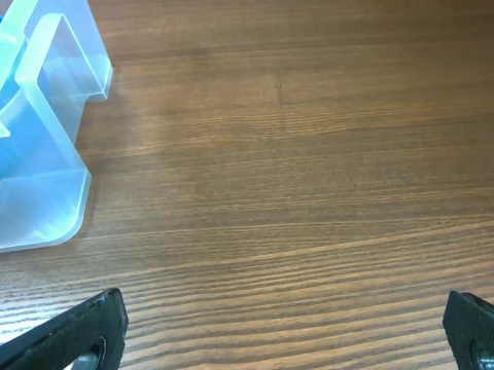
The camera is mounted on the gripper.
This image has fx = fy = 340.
Question: What's the horizontal offset of the container at (41, 71) from the tool tip in this view?
Answer: 18.5 centimetres left.

Question: Does pointing the jaws straight at the container at (41, 71) require an upward or a downward shift in the gripper camera image?
Answer: Up.

Question: What forward distance along the approach axis separates the fingertips from the container at (41, 71)?
Answer: Approx. 18.0 centimetres.

